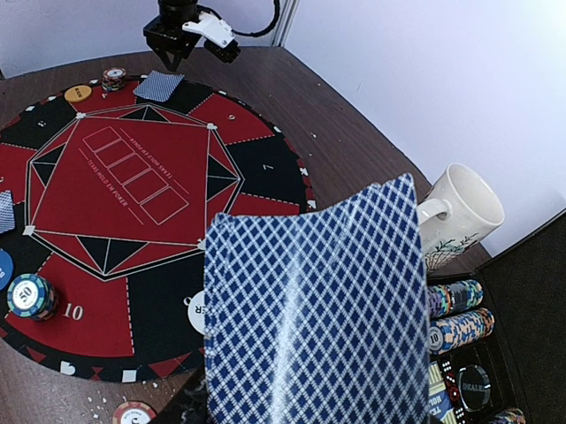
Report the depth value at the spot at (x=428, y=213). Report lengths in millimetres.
About 269 mm from the camera.
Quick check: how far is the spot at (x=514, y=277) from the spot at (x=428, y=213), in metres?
About 0.195 m, straight-line.
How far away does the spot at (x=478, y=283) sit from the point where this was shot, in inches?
Maybe 13.6 in.
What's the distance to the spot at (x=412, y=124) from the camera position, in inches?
Maybe 21.1 in.
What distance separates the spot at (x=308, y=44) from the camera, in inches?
27.1 in.
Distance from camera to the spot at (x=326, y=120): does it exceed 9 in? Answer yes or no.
Yes
